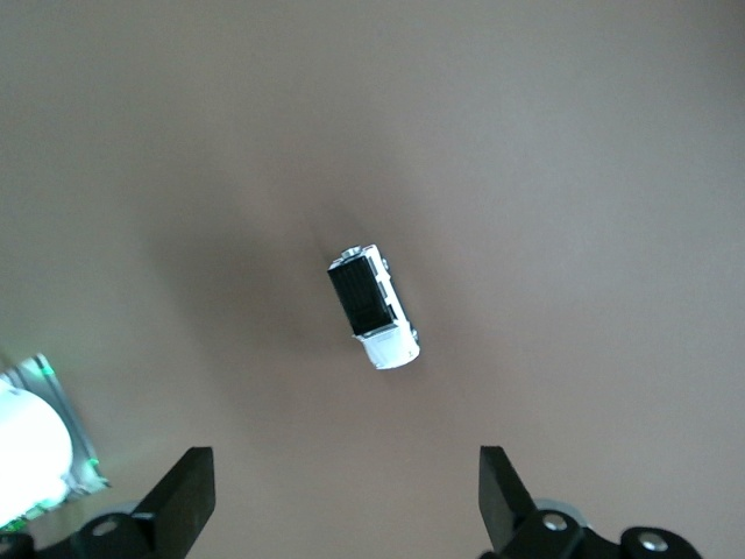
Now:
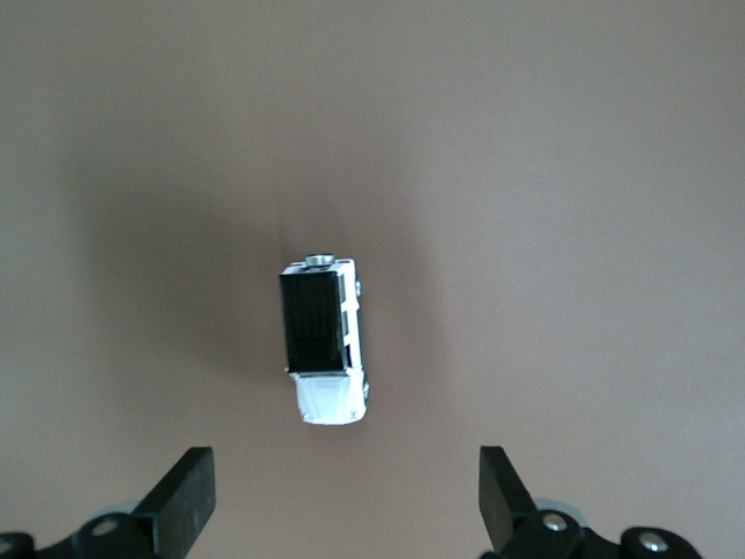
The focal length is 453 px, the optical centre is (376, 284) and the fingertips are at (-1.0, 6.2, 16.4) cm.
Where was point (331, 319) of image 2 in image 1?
[372, 290]
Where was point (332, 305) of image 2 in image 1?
[369, 280]
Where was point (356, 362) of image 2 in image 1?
[400, 315]
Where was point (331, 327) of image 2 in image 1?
[374, 295]
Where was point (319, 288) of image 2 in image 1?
[357, 271]
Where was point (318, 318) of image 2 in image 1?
[363, 292]
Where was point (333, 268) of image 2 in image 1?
[362, 254]
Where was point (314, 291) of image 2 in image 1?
[354, 274]
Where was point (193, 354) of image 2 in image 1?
[282, 348]
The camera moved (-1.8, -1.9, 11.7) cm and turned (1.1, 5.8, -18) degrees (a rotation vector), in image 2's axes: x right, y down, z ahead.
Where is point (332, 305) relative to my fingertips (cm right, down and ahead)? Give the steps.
In image 1: (369, 280)
Lens distortion: small
Corrected for the turn = (369, 280) rotated by (-1.1, -5.8, 18) degrees = (324, 279)
Disparity in y = 279 - 305 = -26 px
Pixels from centre = 279 - 284 = -5 px
Depth = (focal length * move down - pixels from centre * move ahead) / disparity = (453 * (-1.9) - (-5) * 11.7) / (-26) = (-860.7 - (-58.5)) / (-26) = -802.2 / (-26) = 30.9 cm
Right of the camera = (x - centre x) * depth / focal length = (332 - 376) * 30.9 / 453 = -3.0 cm
Down from the camera = (y - centre y) * depth / focal length = (305 - 284) * 30.9 / 453 = 1.4 cm
From the fingertips = (right, down, depth) - fingertips = (-3.0, 1.4, 30.9) - (-1.0, 6.2, 16.4) = (-2.0, -4.8, 14.5) cm
Between the fingers? no
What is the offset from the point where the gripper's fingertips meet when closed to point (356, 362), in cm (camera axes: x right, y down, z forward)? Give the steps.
In image 1: (400, 315)
Lens distortion: small
Corrected for the turn = (400, 315) rotated by (-1.1, -5.8, 18) degrees = (343, 322)
Disparity in y = 322 - 362 = -40 px
Pixels from centre = 322 - 284 = 38 px
Depth = (focal length * move down - pixels from centre * move ahead) / disparity = (453 * (-1.9) - 38 * 11.7) / (-40) = (-860.7 - 444.6) / (-40) = -1305.3 / (-40) = 32.6 cm
Right of the camera = (x - centre x) * depth / focal length = (356 - 376) * 32.6 / 453 = -1.4 cm
Down from the camera = (y - centre y) * depth / focal length = (362 - 284) * 32.6 / 453 = 5.6 cm
From the fingertips = (right, down, depth) - fingertips = (-1.4, 5.6, 32.6) - (-1.0, 6.2, 16.4) = (-0.4, -0.6, 16.2) cm
Between the fingers? no
